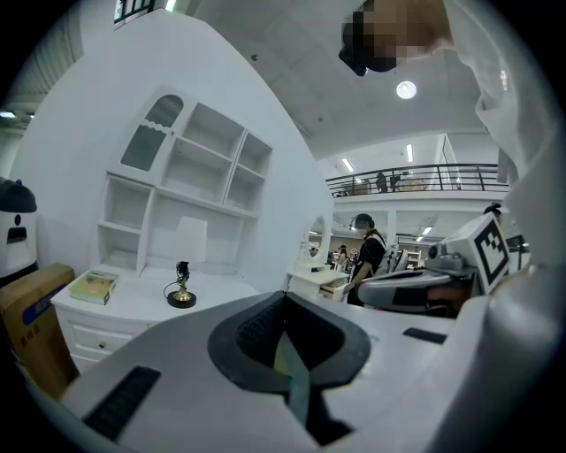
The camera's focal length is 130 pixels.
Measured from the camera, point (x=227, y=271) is 1.1 meters away.
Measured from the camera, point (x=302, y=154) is 1.8 meters away.
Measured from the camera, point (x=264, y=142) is 1.0 meters away.
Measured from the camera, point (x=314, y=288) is 1.4 meters away.
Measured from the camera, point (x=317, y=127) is 4.4 meters away.
